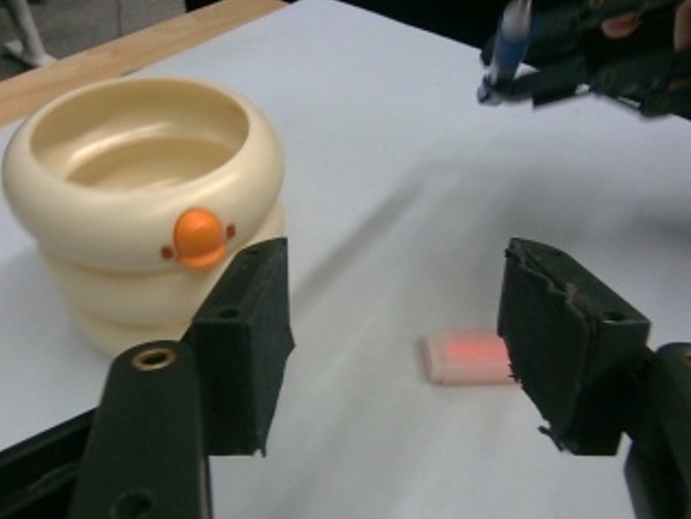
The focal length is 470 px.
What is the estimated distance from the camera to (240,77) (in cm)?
41.2

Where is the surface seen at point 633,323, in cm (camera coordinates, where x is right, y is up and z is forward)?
(4.3, -1.0, 7.0)

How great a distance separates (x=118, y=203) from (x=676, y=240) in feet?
1.131

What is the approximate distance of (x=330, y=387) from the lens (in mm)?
223

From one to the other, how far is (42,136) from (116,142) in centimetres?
3.8

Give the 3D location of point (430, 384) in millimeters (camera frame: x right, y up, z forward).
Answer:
(41, -61, 228)

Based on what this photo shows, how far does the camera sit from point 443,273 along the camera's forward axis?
27.9cm

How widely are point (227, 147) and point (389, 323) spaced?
0.120 m

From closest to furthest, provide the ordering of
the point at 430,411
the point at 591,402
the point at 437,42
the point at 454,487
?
1. the point at 591,402
2. the point at 454,487
3. the point at 430,411
4. the point at 437,42

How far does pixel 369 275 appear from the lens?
27.2 cm

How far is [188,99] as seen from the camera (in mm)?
212

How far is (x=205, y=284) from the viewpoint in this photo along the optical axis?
183 millimetres

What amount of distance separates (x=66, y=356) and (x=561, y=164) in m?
0.355

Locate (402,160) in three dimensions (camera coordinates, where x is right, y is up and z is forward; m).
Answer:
(0.042, 0.074, 0.352)

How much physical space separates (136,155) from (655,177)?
14.80 inches

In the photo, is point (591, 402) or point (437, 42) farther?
point (437, 42)

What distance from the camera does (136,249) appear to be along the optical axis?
158mm

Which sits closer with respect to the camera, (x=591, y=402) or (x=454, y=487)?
(x=591, y=402)

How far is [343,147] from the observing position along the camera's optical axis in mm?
357

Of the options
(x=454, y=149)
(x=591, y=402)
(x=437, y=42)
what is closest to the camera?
(x=591, y=402)

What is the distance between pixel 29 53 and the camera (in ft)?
4.998

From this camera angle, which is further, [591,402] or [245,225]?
[245,225]

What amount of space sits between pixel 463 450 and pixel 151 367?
175 millimetres
